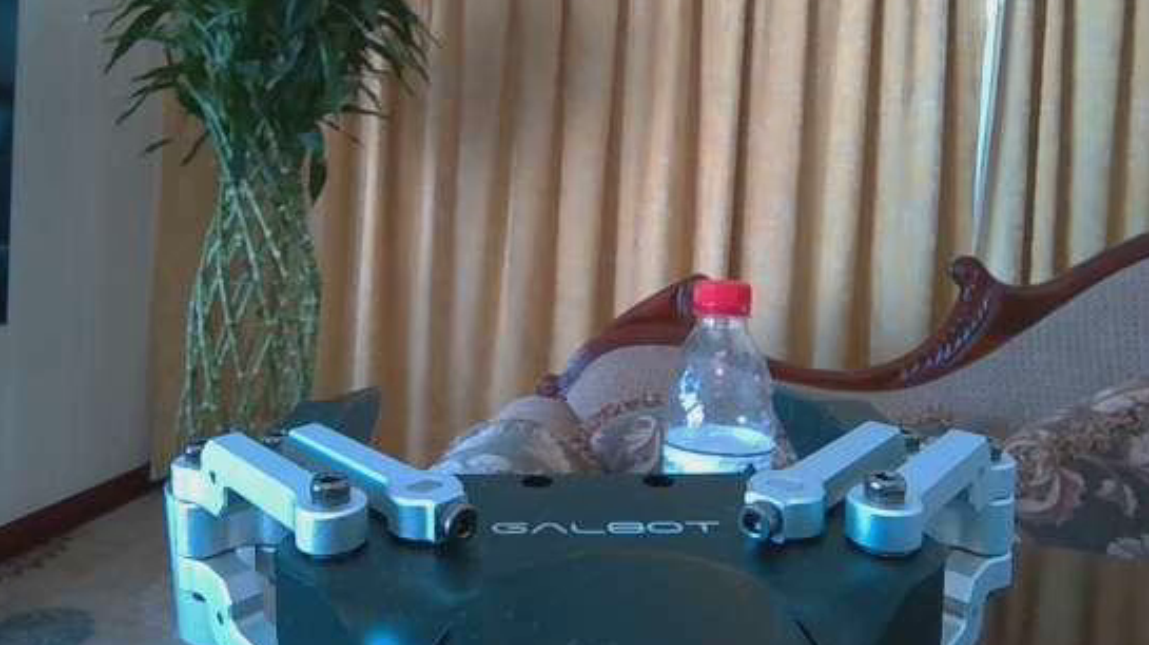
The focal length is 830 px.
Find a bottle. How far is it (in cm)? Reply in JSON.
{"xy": [717, 412], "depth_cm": 46.0}
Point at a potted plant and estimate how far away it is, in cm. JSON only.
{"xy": [277, 22], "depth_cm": 185.8}
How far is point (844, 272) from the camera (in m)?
2.297
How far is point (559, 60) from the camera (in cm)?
249.5
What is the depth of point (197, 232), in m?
2.722
